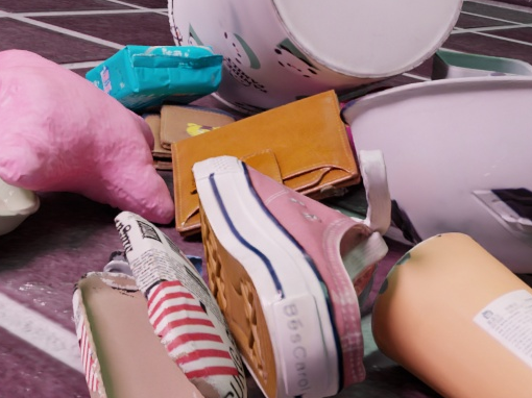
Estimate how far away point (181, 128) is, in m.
0.83
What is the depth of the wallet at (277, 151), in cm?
67.9
